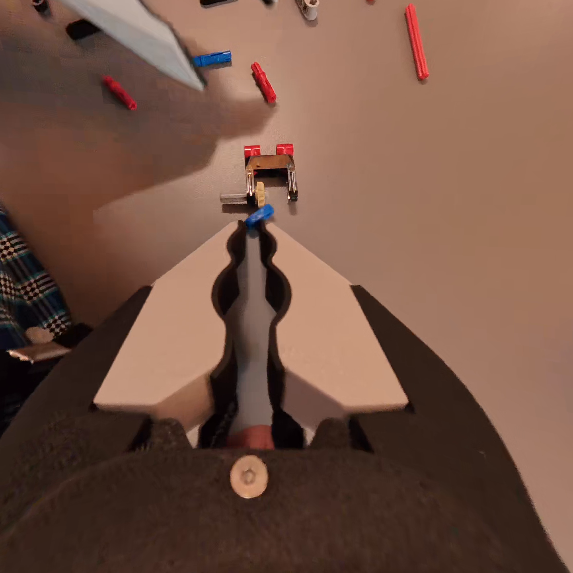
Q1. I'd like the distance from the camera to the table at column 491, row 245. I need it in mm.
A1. 165 mm

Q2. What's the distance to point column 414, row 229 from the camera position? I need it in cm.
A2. 16.2 cm

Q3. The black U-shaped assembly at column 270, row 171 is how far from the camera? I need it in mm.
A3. 155 mm

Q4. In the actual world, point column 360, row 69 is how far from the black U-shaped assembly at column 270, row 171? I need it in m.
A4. 0.081 m

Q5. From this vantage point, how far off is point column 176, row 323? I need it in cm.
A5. 8.0 cm

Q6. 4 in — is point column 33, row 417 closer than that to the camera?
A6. yes

